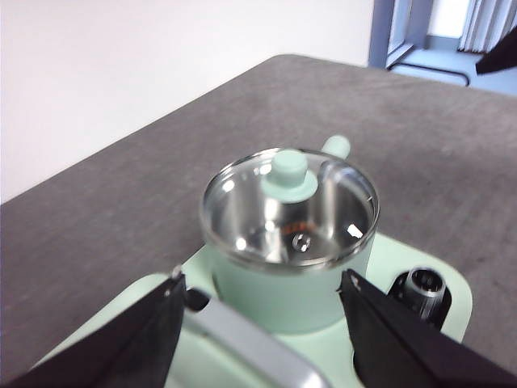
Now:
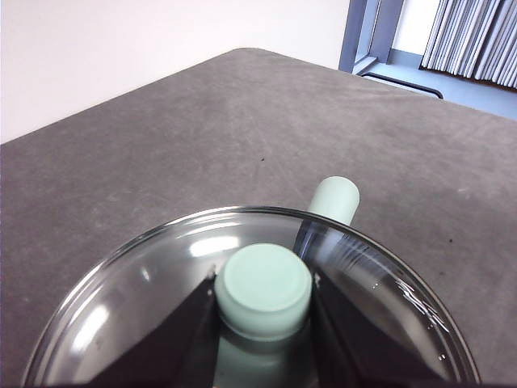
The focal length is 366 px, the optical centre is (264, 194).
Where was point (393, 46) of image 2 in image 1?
[429, 33]
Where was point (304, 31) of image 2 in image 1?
[331, 33]
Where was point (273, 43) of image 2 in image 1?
[304, 47]
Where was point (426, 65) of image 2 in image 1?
[463, 48]
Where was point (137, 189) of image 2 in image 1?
[212, 162]
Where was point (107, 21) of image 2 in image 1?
[181, 49]
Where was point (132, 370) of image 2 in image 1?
on the gripper
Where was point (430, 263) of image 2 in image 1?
[411, 196]
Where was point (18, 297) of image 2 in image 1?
[153, 222]
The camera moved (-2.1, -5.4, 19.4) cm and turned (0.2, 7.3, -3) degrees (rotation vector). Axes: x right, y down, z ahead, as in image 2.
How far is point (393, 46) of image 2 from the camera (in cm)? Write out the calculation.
In image 1: (429, 33)
Lens distortion: small
Corrected for the turn = (429, 33) rotated by (-0.2, -7.3, 3) degrees = (383, 49)
Parallax in x = 383 - 393 = -10 px
Pixels from centre = 383 - 264 = 119 px
Depth = (focal length * move right - pixels from centre * move ahead) / parallax = (366 * (-2.1) - 119 * 19.4) / (-10) = (-768.6 - 2308.6) / (-10) = -3077.2 / (-10) = 307.7 cm
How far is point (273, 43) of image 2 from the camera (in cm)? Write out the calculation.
In image 1: (304, 47)
Lens distortion: small
Corrected for the turn = (304, 47) rotated by (-0.2, -7.3, 3) degrees = (265, 51)
Parallax in x = 265 - 273 = -8 px, too small to triangulate
Depth by eye: about 94.5 cm
